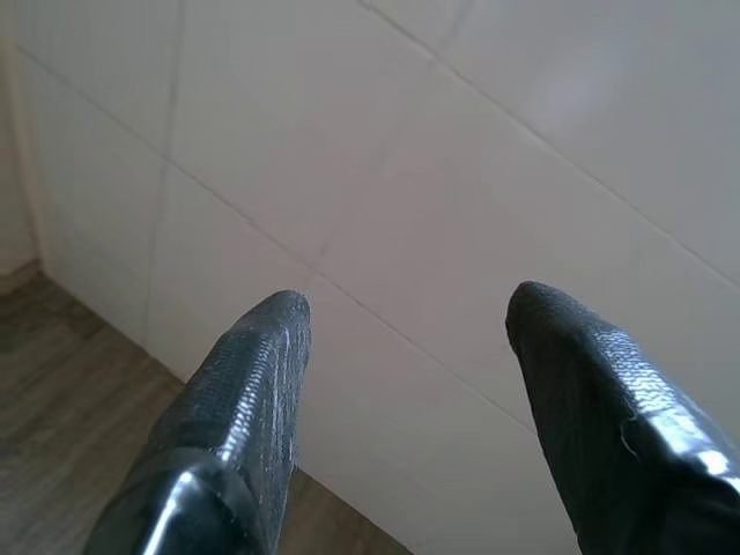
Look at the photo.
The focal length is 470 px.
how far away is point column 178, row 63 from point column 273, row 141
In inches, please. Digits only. 4.4
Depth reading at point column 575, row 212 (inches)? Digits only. 12.7
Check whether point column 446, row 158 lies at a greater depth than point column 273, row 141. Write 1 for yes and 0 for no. 0
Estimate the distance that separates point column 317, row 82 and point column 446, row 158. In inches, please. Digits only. 4.6
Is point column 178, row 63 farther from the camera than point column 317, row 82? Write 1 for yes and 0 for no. 1
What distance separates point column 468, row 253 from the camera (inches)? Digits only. 15.1
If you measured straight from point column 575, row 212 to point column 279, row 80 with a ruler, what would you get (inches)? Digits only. 9.8
